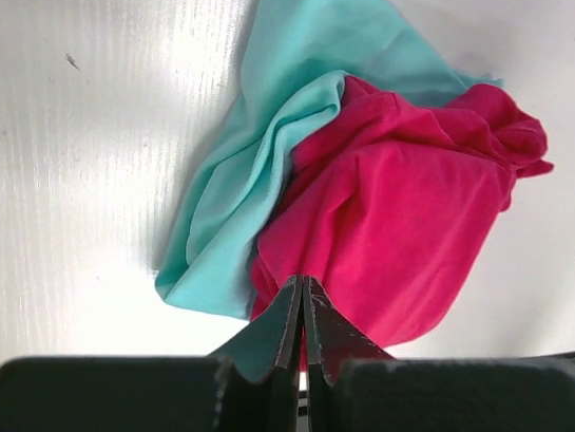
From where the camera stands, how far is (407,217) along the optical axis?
0.759 feet

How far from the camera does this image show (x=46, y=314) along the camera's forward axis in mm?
266

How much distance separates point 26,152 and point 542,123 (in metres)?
0.372

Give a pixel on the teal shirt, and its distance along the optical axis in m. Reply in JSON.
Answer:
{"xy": [283, 113], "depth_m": 0.226}

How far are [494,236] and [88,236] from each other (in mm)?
348

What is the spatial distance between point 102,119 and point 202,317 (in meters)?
0.159

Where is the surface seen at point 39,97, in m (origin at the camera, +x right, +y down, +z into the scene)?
(-0.124, -0.059, 0.209)

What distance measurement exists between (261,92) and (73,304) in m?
0.183

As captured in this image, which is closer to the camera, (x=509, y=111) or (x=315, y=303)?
(x=315, y=303)

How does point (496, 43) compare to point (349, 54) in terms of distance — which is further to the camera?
point (496, 43)

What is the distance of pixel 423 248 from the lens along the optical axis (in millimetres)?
241

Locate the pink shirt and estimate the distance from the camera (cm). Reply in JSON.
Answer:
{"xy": [399, 208], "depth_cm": 22.8}

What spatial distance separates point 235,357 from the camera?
7.5cm

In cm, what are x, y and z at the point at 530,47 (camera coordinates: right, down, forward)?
(17.8, -12.4, 29.8)

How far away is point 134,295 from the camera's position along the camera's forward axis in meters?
0.282

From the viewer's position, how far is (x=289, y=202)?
242mm

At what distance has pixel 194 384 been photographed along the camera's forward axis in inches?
1.20

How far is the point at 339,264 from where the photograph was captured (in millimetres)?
226
